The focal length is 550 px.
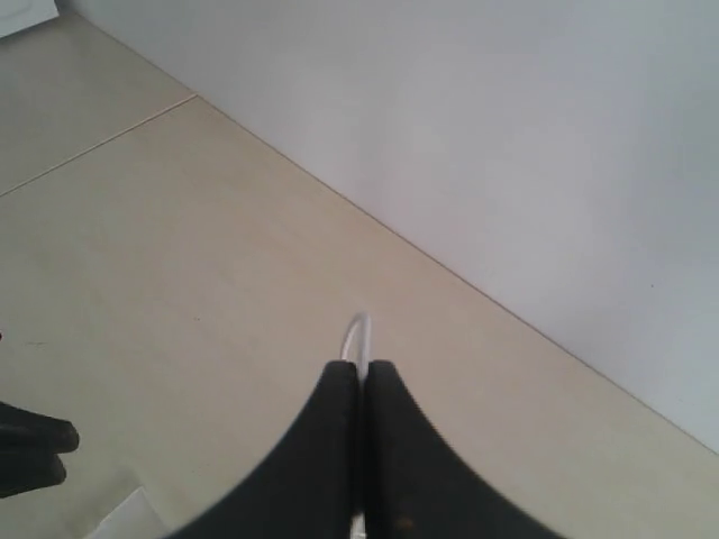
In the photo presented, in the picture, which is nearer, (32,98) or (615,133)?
(615,133)

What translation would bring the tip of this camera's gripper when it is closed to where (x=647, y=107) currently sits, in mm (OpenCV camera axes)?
(223, -140, 308)

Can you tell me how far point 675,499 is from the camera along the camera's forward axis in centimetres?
57.0

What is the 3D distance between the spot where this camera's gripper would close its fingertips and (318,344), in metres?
0.556

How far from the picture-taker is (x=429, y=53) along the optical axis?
549 mm

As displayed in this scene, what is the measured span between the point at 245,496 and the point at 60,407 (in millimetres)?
640

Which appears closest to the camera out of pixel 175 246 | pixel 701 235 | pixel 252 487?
pixel 252 487

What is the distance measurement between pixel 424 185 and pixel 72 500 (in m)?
0.502

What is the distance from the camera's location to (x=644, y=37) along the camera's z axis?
40.1cm

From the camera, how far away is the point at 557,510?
55.9cm

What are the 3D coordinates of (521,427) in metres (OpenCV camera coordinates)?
(0.180, 0.197, 0.611)

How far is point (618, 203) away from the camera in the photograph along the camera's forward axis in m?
0.497

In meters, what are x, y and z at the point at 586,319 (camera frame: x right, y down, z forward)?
(0.252, 0.079, 0.613)

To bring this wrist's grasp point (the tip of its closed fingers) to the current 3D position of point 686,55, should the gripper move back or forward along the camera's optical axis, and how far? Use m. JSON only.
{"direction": "forward", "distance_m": 0.268}

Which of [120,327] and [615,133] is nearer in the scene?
[615,133]

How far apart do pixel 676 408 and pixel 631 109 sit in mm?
345

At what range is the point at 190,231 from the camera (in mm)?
772

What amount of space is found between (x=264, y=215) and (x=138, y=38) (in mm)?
465

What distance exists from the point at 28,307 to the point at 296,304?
1.071ft

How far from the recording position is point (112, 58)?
1024 millimetres

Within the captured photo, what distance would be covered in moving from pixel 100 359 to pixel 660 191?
1.981 ft

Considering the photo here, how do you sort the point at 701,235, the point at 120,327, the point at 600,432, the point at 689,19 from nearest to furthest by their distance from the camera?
the point at 689,19, the point at 701,235, the point at 600,432, the point at 120,327

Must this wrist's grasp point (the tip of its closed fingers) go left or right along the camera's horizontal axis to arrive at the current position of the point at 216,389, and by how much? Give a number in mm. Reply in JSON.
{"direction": "left", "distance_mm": 159}

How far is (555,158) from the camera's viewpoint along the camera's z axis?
0.516 metres

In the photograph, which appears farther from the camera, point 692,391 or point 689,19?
point 692,391

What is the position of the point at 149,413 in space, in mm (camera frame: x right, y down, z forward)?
(-226, 181, 607)

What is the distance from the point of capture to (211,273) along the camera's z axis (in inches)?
28.64
